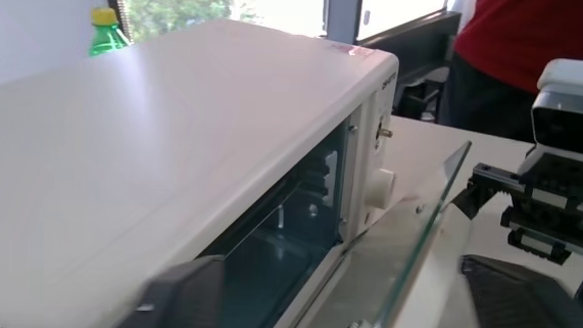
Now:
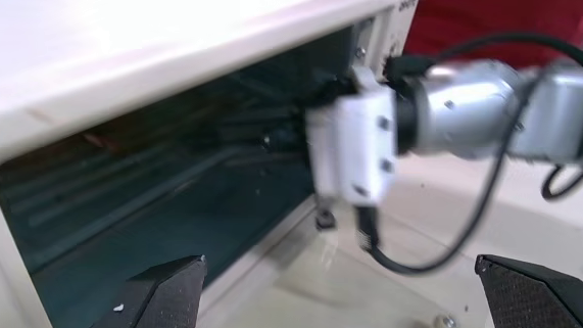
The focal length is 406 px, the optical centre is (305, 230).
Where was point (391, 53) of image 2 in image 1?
[381, 121]
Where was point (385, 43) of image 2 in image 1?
[375, 116]
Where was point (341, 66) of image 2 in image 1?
[338, 144]
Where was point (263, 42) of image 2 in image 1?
[274, 171]
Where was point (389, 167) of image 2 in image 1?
moved
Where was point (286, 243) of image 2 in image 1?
[311, 302]
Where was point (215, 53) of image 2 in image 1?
[240, 197]
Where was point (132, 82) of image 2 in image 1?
[184, 245]
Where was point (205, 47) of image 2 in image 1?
[231, 194]
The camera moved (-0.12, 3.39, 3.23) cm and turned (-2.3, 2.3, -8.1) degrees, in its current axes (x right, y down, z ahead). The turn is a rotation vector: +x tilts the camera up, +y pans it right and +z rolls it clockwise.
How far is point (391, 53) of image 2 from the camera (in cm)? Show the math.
Same point in image 1: (381, 121)
Lens distortion: small
With the camera's turn undone = (381, 121) rotated by (2.3, -2.3, 8.1) degrees = (381, 115)
Parallax in y = 115 - 53 = 62 px
Pixels from centre = 115 - 230 = -115 px
Depth = (focal length * move down - pixels from centre * move ahead) / parallax = (406 * 3.39 - (-115) * 3.23) / 62 = (1376.34 - (-371.45)) / 62 = 1747.79 / 62 = 28.2 cm
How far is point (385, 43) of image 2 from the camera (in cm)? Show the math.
Same point in image 1: (375, 116)
Lens distortion: small
With the camera's turn undone = (375, 116) rotated by (2.3, -2.3, 8.1) degrees = (376, 109)
Parallax in y = 109 - 43 = 66 px
Pixels from centre = 109 - 230 = -121 px
Depth = (focal length * move down - pixels from centre * move ahead) / parallax = (406 * 3.39 - (-121) * 3.23) / 66 = (1376.34 - (-390.83)) / 66 = 1767.17 / 66 = 26.8 cm
